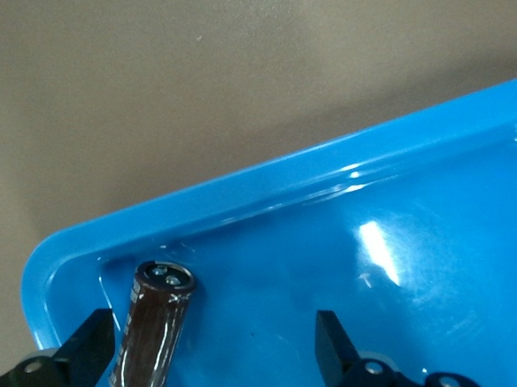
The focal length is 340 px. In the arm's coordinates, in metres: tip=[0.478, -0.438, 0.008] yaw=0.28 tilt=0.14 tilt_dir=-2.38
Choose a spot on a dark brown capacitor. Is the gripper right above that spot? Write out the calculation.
Dark brown capacitor: pixel (151, 329)
Going straight down, the gripper lands at: (219, 317)
Gap right in the picture: about -0.025 m
Gap up in the picture: about 0.006 m (as if seen from straight overhead; perspective puts the point's pixel below the landing spot)
Picture right, in the arm's axes = (cos(yaw), sin(yaw)) = (cos(0.28), sin(0.28)) = (0.961, 0.276)
Picture up, in the arm's axes = (-sin(yaw), cos(yaw)) = (-0.276, 0.961)
Move = gap right * picture right + gap up * picture up = -0.025 * (0.961, 0.276) + 0.006 * (-0.276, 0.961) = (-0.026, -0.001) m
New position = tip + move = (0.478, -0.438) + (-0.026, -0.001) = (0.452, -0.439) m
Length of the move = sqrt((-0.026)^2 + (-0.001)^2) = 0.026 m
Lined up (within 0.02 m)? 0.026 >= 0.02, so no
